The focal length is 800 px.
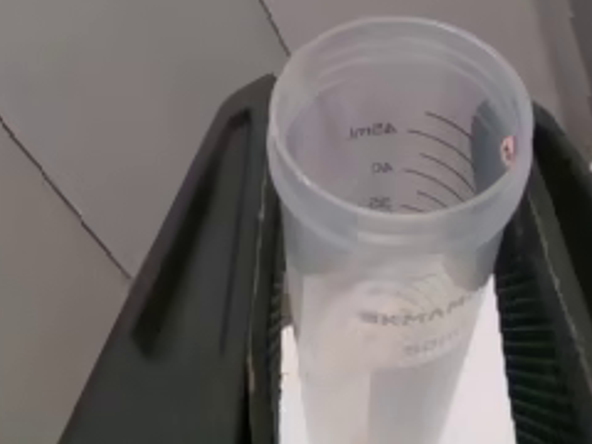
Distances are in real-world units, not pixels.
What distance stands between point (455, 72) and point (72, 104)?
107.1 cm

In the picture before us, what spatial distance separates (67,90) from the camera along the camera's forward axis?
109.9cm

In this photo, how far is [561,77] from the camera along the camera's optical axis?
0.983 metres

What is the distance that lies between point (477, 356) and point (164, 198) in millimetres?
917

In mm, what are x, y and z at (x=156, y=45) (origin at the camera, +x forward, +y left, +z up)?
(1100, 195, 248)

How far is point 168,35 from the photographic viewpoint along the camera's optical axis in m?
1.097

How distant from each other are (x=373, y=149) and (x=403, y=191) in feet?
0.033

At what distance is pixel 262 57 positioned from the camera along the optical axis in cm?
116.2

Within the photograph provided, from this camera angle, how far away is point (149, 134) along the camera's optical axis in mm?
1181

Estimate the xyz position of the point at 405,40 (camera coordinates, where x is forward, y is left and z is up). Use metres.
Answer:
(0.108, -0.015, 0.025)

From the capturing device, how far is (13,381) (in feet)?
4.176

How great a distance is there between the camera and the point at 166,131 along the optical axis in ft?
3.895

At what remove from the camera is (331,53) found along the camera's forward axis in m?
0.108

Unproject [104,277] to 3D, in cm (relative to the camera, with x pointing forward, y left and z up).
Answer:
(129.4, 30.6, -8.6)

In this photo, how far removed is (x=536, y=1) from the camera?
2.957 feet
